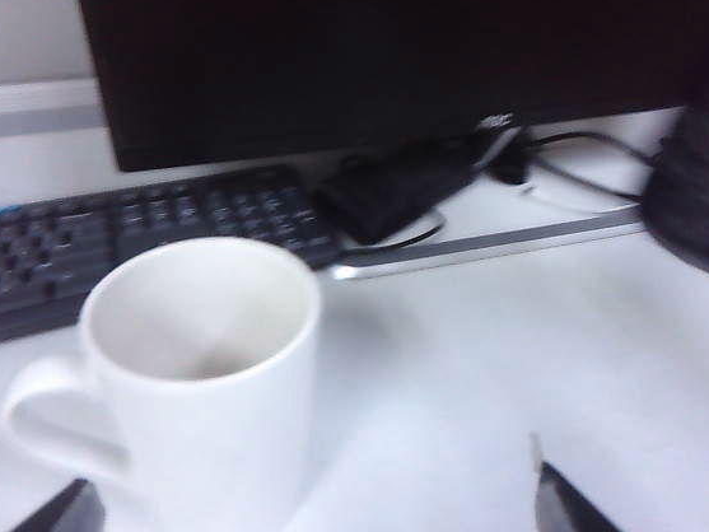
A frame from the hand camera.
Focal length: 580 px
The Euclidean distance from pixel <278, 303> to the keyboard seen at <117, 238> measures 210 millimetres.
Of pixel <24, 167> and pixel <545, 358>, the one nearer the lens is pixel <545, 358>.
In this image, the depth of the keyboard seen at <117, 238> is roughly 408 millimetres.
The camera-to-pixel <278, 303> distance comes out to 249 millimetres.
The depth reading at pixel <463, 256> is 442 millimetres.
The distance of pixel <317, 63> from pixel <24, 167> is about 246 millimetres.
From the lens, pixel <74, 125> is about 439 millimetres away.
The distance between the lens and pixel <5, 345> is 362 millimetres.
